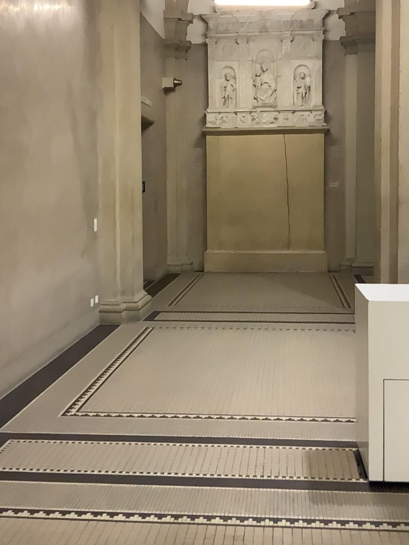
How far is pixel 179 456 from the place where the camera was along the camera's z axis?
4303 mm

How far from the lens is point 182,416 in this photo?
4.95 m

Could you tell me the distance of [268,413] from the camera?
4963 mm

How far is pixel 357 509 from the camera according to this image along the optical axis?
141 inches

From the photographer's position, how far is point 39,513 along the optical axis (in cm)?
362

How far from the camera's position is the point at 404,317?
374 cm

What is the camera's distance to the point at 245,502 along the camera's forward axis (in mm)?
3671
